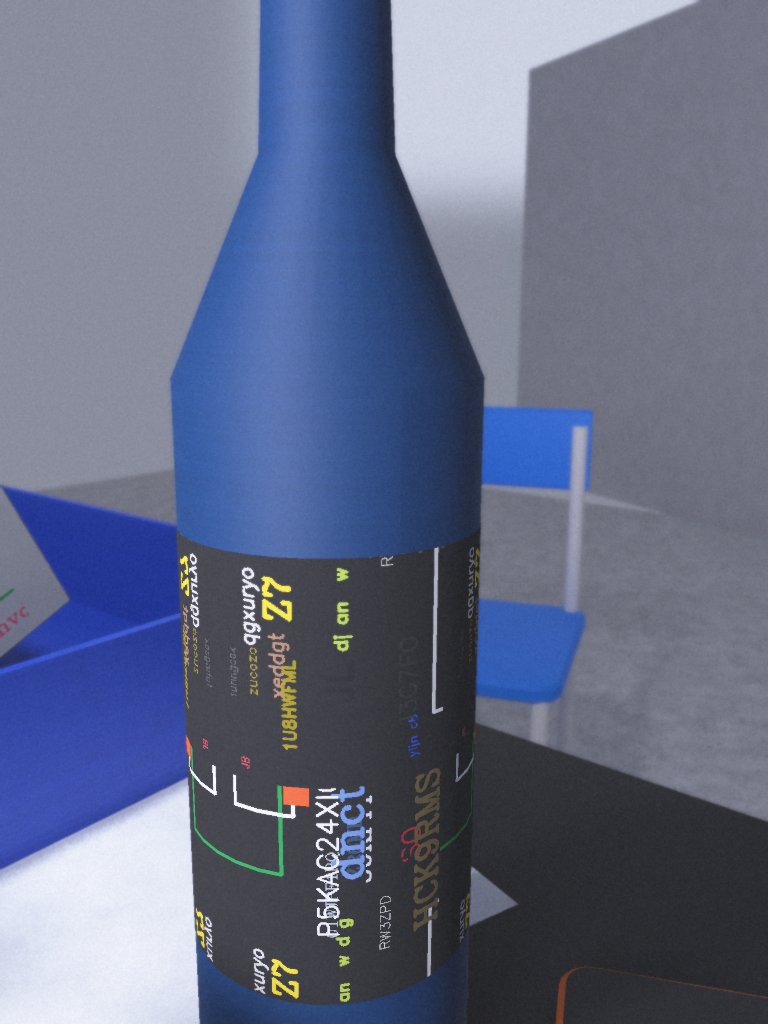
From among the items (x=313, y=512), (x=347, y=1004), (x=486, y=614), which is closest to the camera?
(x=313, y=512)

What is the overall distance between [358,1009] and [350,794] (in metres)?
0.057

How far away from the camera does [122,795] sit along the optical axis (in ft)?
1.218

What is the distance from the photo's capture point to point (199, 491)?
0.199m

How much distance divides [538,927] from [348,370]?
21.4 centimetres

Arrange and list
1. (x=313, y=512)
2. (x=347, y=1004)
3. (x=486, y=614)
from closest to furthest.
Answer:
(x=313, y=512) → (x=347, y=1004) → (x=486, y=614)

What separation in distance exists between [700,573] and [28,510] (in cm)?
340.1

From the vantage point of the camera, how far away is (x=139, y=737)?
374 mm

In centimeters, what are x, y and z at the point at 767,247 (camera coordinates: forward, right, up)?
(405.7, 173.4, 119.6)

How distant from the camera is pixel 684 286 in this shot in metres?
4.520

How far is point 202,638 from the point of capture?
208mm

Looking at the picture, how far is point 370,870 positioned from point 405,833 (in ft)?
0.038

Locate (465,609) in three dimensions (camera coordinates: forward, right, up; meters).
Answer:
(0.213, 0.019, -0.023)

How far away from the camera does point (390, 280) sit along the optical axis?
0.191m

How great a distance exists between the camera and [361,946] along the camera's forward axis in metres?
0.212

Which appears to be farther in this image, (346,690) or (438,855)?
(438,855)

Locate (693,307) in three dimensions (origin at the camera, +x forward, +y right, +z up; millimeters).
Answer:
(4479, 1546, 1021)

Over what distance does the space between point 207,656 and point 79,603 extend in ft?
1.499

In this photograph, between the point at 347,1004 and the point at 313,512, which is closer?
the point at 313,512

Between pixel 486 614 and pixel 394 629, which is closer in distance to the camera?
pixel 394 629

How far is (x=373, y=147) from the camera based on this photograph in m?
0.198

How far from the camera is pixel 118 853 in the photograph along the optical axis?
0.342 meters

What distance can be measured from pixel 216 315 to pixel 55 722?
210mm
